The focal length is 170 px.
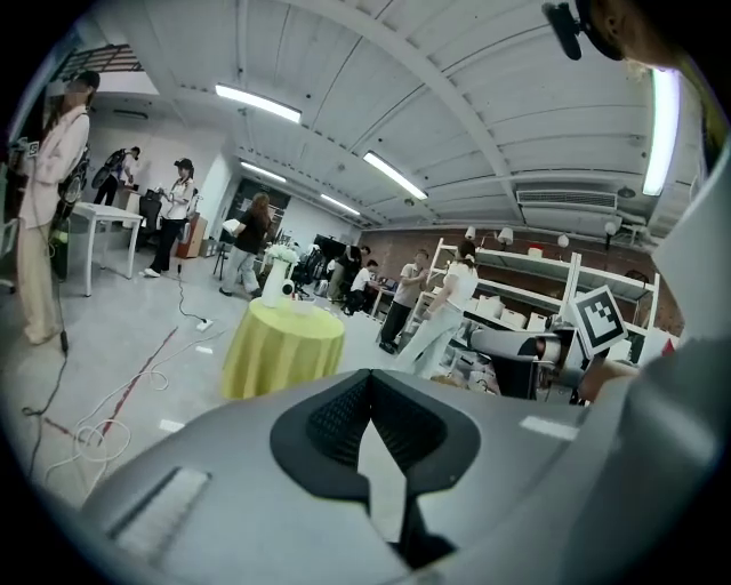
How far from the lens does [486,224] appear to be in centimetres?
277.3

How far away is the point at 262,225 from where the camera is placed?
2.026 meters

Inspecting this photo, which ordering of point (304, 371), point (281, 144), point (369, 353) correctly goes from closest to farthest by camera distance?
point (304, 371), point (369, 353), point (281, 144)

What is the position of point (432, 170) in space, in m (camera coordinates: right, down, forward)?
(1.058, -1.912, 2.372)

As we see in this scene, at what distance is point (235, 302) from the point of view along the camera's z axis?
1996mm

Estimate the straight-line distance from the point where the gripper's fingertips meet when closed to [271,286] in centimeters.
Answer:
80.5

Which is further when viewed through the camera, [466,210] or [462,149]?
[466,210]

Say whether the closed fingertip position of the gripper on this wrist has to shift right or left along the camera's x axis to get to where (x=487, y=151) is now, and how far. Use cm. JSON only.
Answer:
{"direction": "right", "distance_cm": 128.6}

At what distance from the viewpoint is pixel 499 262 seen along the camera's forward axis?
2182 mm

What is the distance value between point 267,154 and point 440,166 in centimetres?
378.6

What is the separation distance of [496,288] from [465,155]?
182.5 centimetres

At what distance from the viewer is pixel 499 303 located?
6.154 feet

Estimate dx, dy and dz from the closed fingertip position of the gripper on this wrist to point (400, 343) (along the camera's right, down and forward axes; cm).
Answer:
(51.3, 79.5, 247.1)

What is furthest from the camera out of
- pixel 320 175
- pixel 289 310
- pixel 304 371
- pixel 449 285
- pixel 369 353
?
pixel 320 175

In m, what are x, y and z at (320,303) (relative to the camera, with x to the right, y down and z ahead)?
(-0.990, 0.310, 3.596)

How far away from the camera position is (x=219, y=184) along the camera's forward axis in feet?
9.834

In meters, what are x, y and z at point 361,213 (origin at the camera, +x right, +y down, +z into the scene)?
(-0.156, -2.245, 4.852)

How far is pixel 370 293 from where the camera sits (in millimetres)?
4085

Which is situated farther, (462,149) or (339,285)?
(339,285)

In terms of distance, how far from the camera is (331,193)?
4351 millimetres

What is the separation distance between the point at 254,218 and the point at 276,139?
2109 millimetres

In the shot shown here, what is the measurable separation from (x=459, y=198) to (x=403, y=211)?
178.4 centimetres

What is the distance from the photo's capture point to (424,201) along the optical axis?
11.272 feet

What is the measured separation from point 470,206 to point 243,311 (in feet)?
13.590

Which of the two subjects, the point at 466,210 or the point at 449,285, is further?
the point at 466,210

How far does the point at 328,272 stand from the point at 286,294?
3064 millimetres

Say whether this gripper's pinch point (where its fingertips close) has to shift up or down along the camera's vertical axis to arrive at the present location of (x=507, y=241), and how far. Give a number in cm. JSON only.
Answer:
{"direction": "up", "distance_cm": 68.8}
